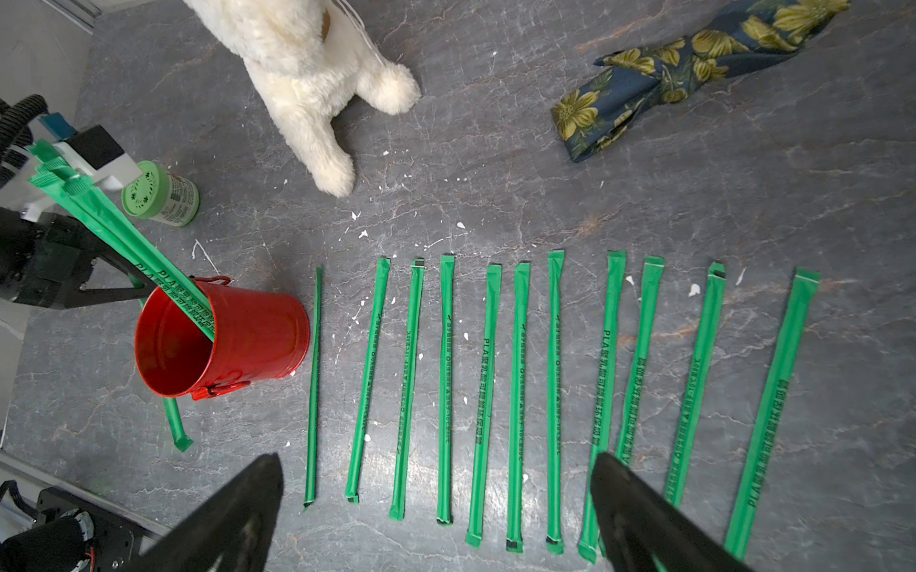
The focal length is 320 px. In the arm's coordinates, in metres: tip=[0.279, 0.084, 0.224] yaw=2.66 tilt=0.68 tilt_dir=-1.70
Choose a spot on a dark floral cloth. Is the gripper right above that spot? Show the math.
Dark floral cloth: pixel (755, 34)
Spot straight below the gripper: (504, 385)
Offset right in the picture ≈ 0.193 m
Offset up in the picture ≈ 0.250 m
Picture right, in the arm's axes = (cos(yaw), sin(yaw)) = (cos(2.66), sin(2.66)) = (-0.886, 0.463)
Picture up, in the arm's axes = (-sin(yaw), cos(yaw)) = (-0.463, -0.886)
Move = offset right * picture right + offset up * picture up = 0.193 * (-0.886, 0.463) + 0.250 * (-0.463, -0.886) = (-0.287, -0.132) m
Goal = tip + move = (0.279, 0.084) + (-0.287, -0.132) = (-0.008, -0.048) m
Length of the move = sqrt((-0.287)^2 + (-0.132)^2) = 0.316 m
Lined up (within 0.02 m)? 0.316 >= 0.02, so no
